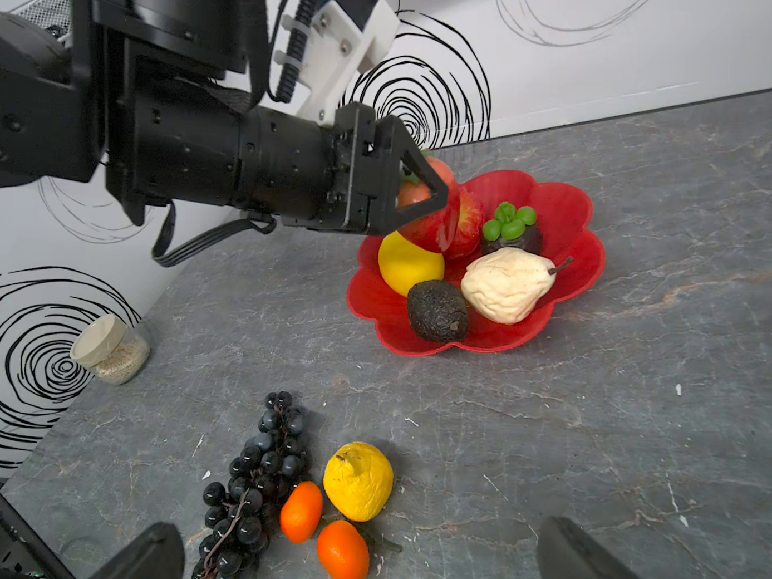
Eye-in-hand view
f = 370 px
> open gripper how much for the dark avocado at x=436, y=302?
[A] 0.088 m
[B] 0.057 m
B
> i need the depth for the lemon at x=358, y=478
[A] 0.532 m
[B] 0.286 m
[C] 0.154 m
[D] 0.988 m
B
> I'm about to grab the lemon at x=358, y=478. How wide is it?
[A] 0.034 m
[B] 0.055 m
B
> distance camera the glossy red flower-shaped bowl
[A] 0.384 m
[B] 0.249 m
A
